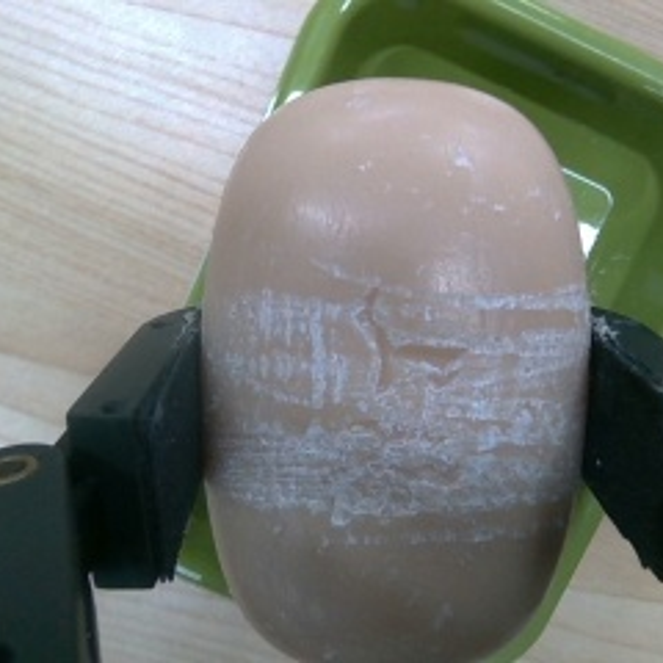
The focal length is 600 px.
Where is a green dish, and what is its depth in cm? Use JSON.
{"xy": [647, 136], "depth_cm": 12.7}
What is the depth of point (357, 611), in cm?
7.8
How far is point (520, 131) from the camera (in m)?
0.081
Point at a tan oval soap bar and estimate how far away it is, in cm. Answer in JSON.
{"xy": [396, 299], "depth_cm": 7.2}
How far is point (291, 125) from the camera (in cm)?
8.0
